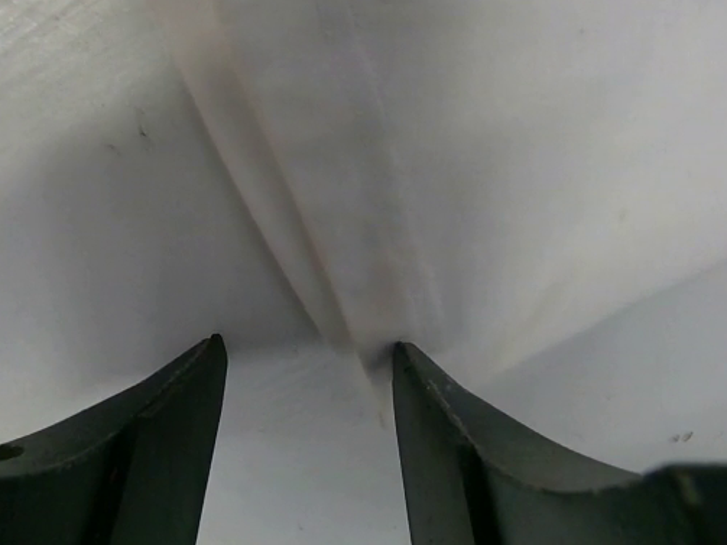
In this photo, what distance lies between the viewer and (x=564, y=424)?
7.75 inches

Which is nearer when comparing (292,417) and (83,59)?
(83,59)

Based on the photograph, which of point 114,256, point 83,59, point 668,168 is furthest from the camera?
point 668,168

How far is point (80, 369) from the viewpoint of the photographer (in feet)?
0.465

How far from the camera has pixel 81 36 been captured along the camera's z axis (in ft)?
0.354

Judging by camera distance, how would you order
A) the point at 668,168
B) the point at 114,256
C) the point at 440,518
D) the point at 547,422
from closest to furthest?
the point at 440,518 → the point at 114,256 → the point at 668,168 → the point at 547,422

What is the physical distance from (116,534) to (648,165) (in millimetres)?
149

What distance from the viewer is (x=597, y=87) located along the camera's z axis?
14.0 centimetres

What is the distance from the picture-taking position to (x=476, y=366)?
0.174 metres

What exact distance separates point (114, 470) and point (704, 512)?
68mm

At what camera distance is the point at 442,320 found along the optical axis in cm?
16.2

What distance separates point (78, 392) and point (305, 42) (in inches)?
4.16

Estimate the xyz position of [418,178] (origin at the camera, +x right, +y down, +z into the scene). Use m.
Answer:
(0.013, -0.023, 0.140)

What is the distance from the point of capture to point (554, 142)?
14.4 centimetres

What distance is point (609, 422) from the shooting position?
20.2 cm

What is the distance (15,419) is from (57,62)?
94 millimetres

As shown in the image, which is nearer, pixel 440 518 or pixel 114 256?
pixel 440 518

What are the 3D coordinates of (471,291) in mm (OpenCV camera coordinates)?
(30, 5, 160)

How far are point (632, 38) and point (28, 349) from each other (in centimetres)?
16.4

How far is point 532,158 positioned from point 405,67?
1.62 inches

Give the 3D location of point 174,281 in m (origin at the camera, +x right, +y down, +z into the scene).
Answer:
(-0.047, 0.002, 0.137)

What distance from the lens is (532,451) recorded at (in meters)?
0.080
